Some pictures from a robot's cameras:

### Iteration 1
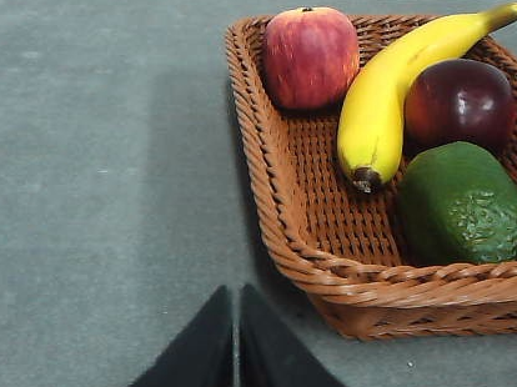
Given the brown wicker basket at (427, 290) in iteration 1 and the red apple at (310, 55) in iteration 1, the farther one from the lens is the red apple.

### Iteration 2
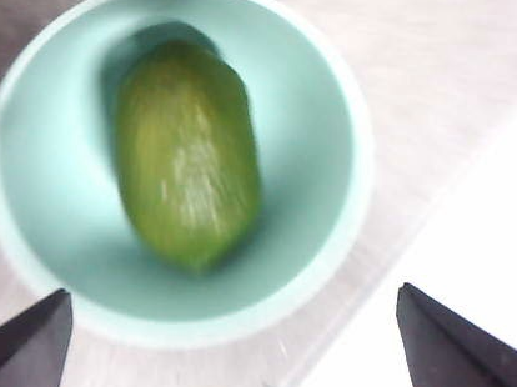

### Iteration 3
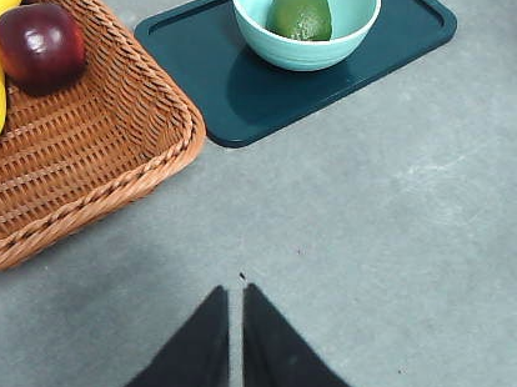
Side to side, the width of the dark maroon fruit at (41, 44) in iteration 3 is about 0.063 meters.
